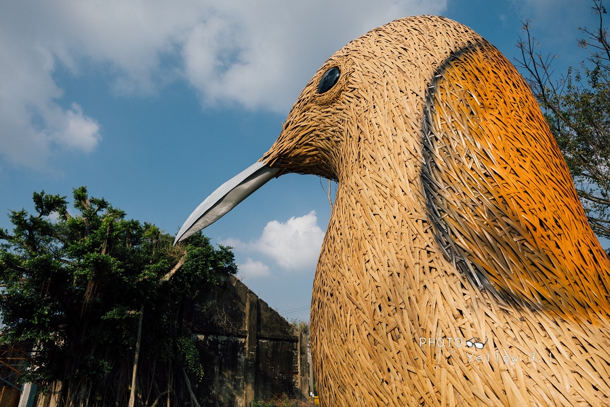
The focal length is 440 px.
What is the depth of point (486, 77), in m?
3.67
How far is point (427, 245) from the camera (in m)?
3.02
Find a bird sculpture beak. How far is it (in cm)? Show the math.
Position in the image: (226, 199)
Endpoints: (173, 241), (268, 166)
Size in pixels = sqrt((268 - 173)**2 + (241 - 166)**2) = 121 px
True size ~ 120.0 cm
Depth = focal length * true size / size in pixels = 440 * 120.0 / 121 = 436.4 cm
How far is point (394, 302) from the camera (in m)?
2.99
